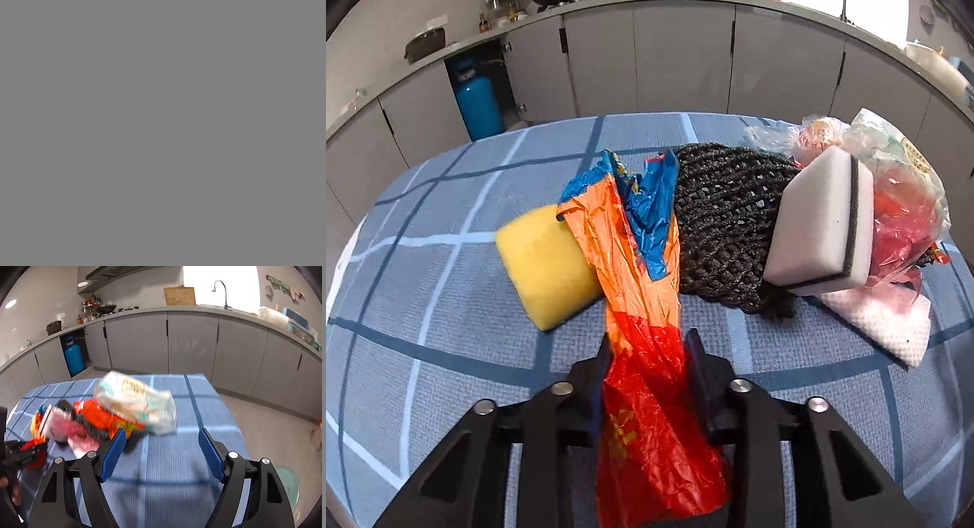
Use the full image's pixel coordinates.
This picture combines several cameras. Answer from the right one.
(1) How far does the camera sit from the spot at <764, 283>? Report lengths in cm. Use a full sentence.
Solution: Measured from the camera, the spot at <764, 283> is 13cm away.
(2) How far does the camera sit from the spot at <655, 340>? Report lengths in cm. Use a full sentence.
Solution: Measured from the camera, the spot at <655, 340> is 10cm away.
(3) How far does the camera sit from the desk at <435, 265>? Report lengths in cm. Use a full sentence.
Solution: Measured from the camera, the desk at <435, 265> is 17cm away.
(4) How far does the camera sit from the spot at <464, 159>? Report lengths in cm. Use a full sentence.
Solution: Measured from the camera, the spot at <464, 159> is 28cm away.
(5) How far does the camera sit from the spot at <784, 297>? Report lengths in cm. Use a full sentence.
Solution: Measured from the camera, the spot at <784, 297> is 13cm away.
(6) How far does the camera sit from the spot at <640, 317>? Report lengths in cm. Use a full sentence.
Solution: Measured from the camera, the spot at <640, 317> is 10cm away.
